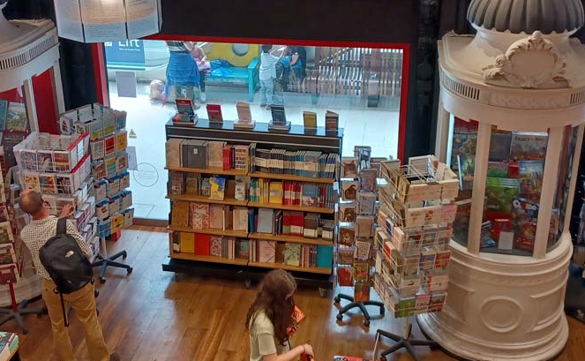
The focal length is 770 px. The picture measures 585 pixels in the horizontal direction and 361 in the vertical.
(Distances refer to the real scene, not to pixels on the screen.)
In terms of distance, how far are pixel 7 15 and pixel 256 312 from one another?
15.0ft

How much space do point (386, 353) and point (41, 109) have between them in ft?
13.7

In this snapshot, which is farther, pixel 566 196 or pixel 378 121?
pixel 378 121

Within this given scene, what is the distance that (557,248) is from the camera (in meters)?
6.48

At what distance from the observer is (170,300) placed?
724 cm

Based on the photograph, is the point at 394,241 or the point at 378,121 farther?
the point at 378,121

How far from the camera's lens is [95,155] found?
7.18 metres

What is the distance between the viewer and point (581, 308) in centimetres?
696

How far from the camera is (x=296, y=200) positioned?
23.4ft

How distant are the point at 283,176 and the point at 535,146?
7.27 ft

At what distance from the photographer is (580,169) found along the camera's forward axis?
701 cm

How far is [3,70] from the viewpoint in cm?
646

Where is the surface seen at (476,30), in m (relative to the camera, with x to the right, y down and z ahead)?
(1.58, -1.29, 6.63)

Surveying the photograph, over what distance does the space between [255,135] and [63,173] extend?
175 centimetres

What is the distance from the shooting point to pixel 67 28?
3.96 metres

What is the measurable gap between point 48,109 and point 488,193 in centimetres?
439

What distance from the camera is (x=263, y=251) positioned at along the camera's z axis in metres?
7.40

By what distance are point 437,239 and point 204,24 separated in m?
3.06

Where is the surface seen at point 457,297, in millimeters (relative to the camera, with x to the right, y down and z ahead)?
(1382, 976, 6479)

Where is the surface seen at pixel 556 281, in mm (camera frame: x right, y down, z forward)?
(2184, 833, 6424)
